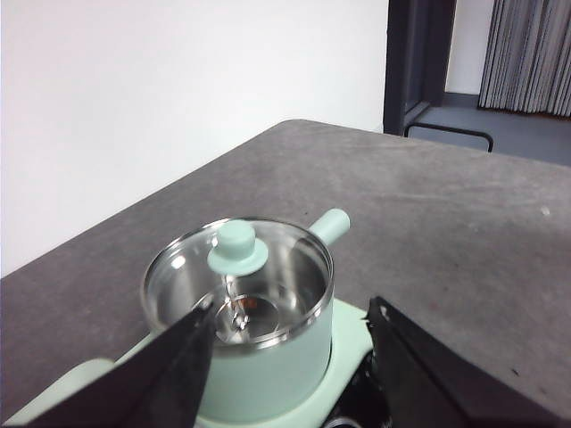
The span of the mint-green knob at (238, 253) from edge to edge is 4.2 centimeters.
